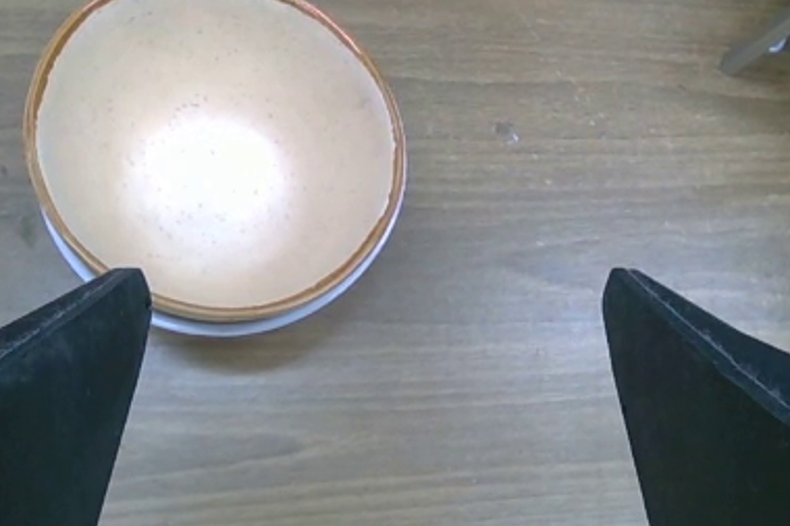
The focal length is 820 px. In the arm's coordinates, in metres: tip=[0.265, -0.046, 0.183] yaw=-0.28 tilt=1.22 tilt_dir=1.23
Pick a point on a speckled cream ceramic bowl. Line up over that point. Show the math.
Speckled cream ceramic bowl: at (217, 134)
Where the gripper would land: (317, 383)
Error right in the picture ~ -0.041 m
Error up in the picture ~ 0.085 m
Picture right, in the arm's axes = (cos(yaw), sin(yaw)) = (cos(-0.28), sin(-0.28)) = (0.961, -0.276)
Picture up, in the arm's axes = (-sin(yaw), cos(yaw)) = (0.276, 0.961)
Move = error right * picture right + error up * picture up = -0.041 * (0.961, -0.276) + 0.085 * (0.276, 0.961) = (-0.016, 0.093) m
Goal = tip + move = (0.265, -0.046) + (-0.016, 0.093) = (0.249, 0.047) m
Length of the move = sqrt((-0.016)**2 + 0.093**2) = 0.094 m
Lined up before the move (within 0.02 m)? 0.094 >= 0.02, so no
